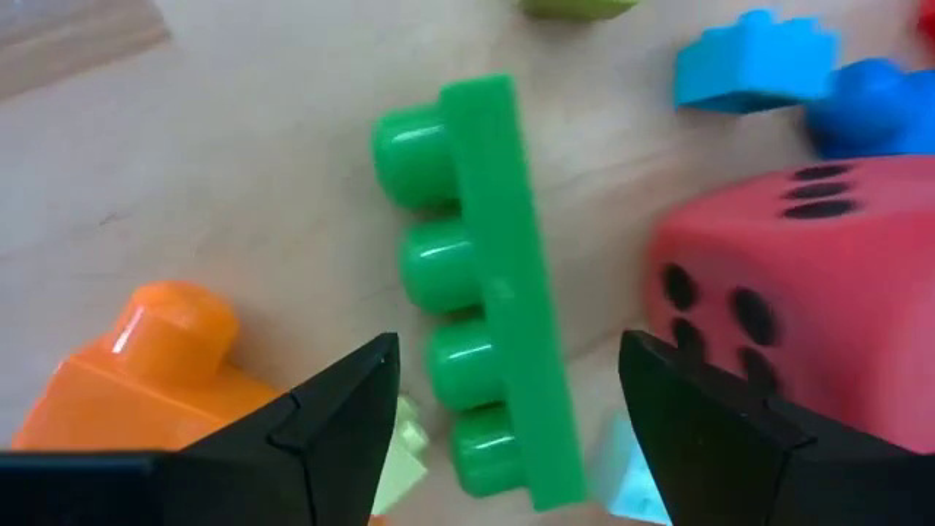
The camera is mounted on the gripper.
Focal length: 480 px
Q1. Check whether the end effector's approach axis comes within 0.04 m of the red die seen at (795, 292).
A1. no

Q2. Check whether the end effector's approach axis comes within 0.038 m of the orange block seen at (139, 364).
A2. no

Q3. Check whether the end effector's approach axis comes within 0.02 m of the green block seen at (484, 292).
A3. yes

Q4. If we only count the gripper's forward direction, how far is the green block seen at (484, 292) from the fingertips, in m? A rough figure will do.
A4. 0.02

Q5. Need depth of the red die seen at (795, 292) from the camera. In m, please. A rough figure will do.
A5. 0.11

